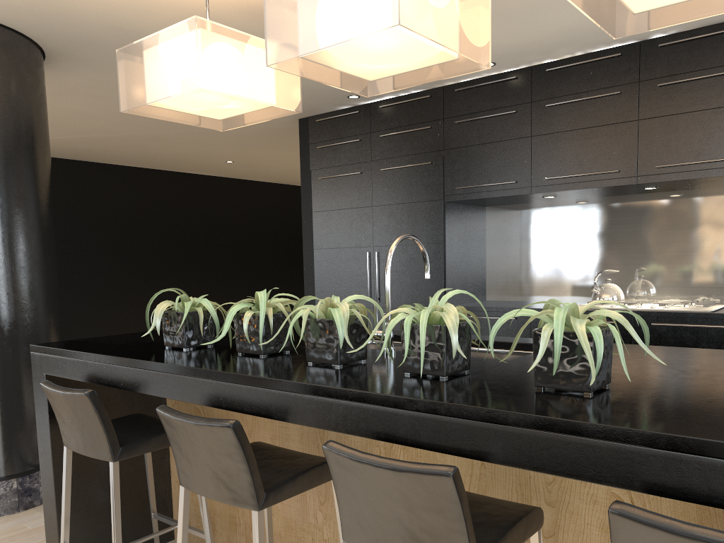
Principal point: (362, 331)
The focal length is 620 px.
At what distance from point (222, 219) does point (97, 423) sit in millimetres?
7554

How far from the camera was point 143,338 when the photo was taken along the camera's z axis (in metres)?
2.85

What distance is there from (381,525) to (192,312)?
1294 mm

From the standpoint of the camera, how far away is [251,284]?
9.96 m

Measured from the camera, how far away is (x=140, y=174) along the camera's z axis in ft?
27.4

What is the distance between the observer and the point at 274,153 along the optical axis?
755cm

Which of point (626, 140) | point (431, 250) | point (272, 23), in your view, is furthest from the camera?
point (431, 250)

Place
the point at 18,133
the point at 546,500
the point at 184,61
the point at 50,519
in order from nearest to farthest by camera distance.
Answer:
the point at 546,500, the point at 184,61, the point at 50,519, the point at 18,133

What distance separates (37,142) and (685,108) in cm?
390

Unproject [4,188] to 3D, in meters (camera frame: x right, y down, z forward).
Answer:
(-1.99, -0.80, 3.47)

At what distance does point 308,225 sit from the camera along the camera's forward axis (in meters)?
5.85

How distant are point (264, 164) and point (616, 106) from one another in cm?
531

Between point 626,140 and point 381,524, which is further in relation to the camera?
point 626,140

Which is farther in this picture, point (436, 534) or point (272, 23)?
point (272, 23)

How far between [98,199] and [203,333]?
20.7 feet

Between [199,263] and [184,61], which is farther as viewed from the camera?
[199,263]

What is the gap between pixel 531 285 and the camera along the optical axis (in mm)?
5246

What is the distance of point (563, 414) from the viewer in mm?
1273

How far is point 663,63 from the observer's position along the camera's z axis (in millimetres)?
3841

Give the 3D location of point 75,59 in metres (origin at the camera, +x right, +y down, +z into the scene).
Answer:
(-1.85, -1.75, 4.03)

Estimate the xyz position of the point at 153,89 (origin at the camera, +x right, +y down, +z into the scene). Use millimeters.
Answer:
(-824, -957, 2469)

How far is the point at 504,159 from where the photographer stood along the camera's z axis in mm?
4550

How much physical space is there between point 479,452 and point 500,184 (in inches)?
141
